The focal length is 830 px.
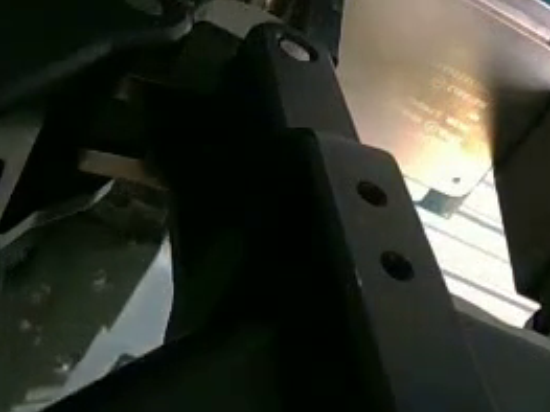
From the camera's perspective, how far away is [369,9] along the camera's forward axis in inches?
5.28

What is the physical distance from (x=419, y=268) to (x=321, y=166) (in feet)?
0.050

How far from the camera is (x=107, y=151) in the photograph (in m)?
0.104

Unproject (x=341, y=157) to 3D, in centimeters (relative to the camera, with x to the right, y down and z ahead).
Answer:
(0.7, -0.5, 9.0)

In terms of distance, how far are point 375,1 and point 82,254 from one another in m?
0.306

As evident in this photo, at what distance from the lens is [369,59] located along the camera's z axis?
5.53 inches

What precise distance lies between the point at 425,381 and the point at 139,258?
0.303 meters

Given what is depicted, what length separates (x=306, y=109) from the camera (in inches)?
3.86

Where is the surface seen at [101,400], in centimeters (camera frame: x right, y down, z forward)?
(-1.3, 1.5, 6.9)

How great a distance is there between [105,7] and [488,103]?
0.071m

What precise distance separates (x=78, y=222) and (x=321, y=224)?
362 mm

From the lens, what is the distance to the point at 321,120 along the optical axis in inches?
3.84

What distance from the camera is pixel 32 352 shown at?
1.112ft

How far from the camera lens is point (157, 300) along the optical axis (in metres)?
0.240

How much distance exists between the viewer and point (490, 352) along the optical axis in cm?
8.5

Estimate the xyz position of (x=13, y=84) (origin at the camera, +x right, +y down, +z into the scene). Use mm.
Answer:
(-26, -12, 87)

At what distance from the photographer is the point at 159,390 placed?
0.071 m
